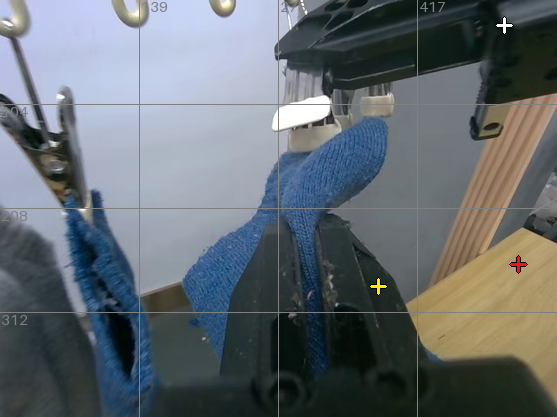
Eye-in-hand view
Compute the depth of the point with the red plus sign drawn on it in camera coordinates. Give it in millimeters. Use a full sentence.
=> From the viewpoint of this photo, the point with the red plus sign drawn on it is 411 millimeters away.
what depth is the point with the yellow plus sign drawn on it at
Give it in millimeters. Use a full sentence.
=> The depth of the point with the yellow plus sign drawn on it is 72 millimeters.
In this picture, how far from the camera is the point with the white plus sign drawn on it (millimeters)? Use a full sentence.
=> The point with the white plus sign drawn on it appears at a camera distance of 100 millimeters.
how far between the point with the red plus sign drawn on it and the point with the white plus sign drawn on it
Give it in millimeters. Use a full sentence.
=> The point with the red plus sign drawn on it and the point with the white plus sign drawn on it are 401 millimeters apart.
